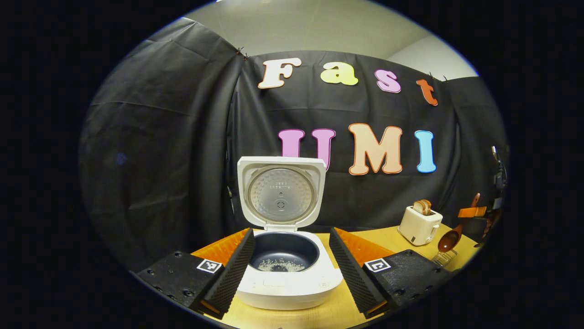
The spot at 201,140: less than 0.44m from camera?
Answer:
No
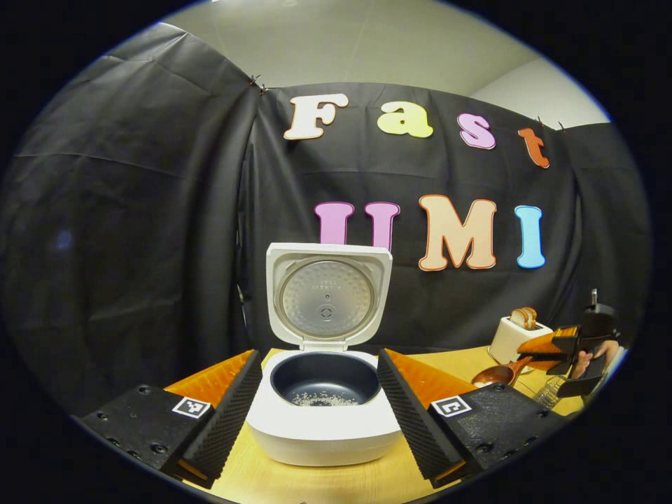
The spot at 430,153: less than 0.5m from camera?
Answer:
No
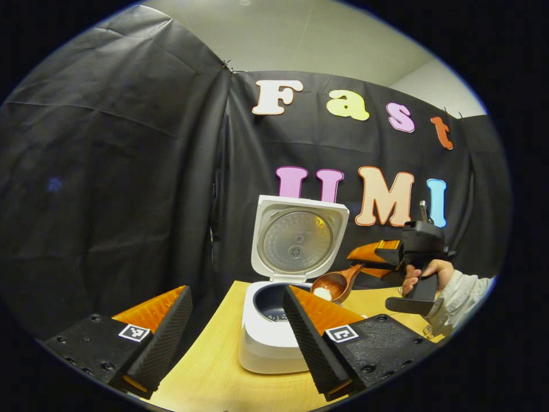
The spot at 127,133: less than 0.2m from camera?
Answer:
No
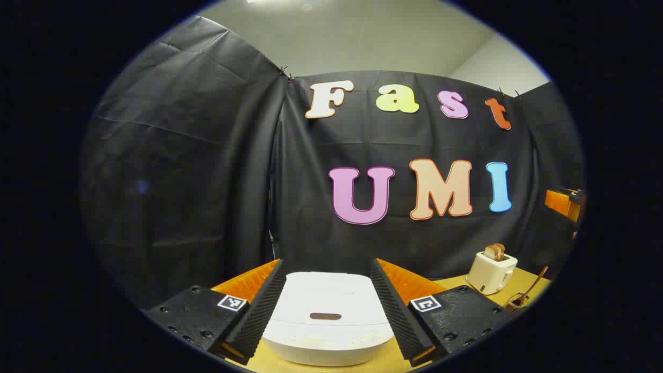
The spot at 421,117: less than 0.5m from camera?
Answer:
No
